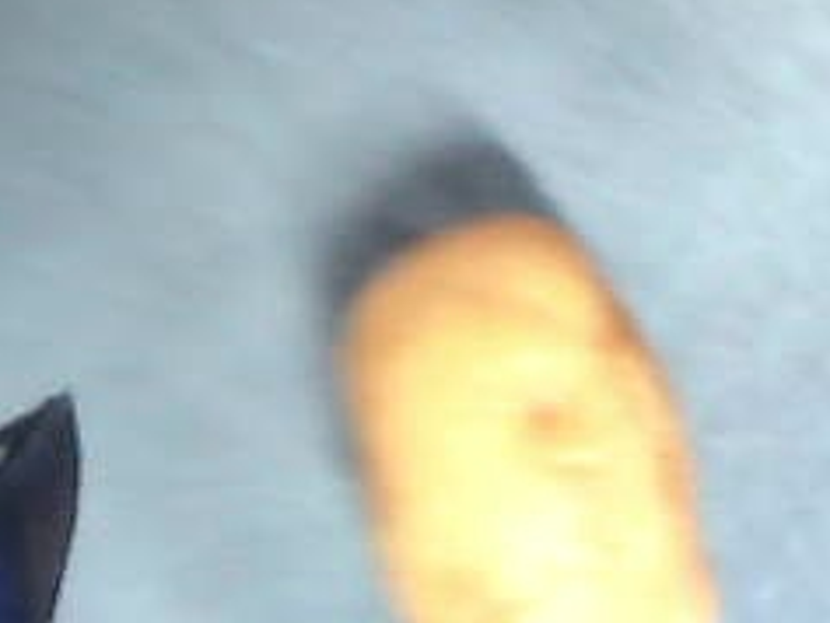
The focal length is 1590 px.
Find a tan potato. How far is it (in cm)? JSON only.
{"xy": [513, 411], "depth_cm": 27.1}
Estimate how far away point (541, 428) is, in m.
0.27
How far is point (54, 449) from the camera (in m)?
0.11
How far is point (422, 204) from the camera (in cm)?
31.4
